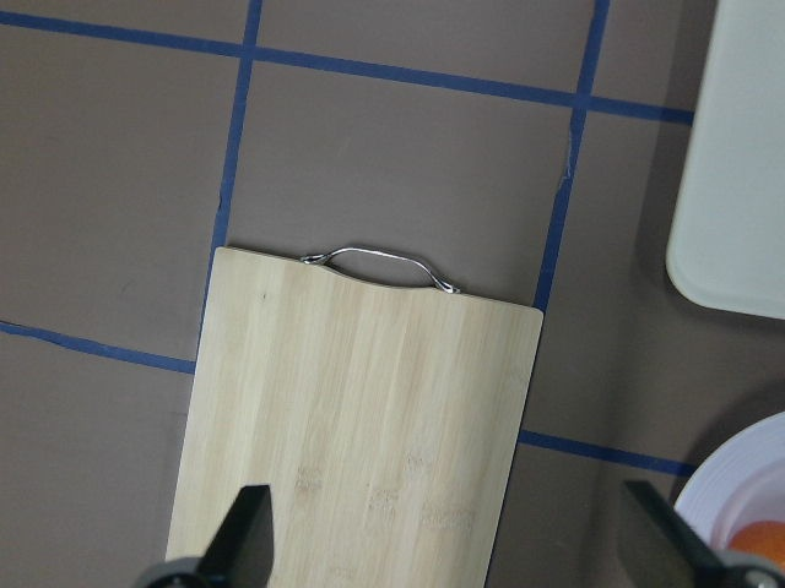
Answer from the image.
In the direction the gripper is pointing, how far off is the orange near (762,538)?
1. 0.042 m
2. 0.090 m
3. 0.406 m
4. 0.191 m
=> 4. 0.191 m
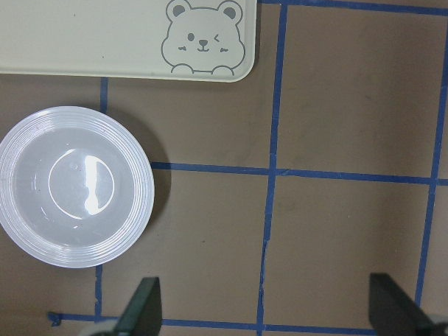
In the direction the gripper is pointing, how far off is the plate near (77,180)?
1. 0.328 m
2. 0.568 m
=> 1. 0.328 m
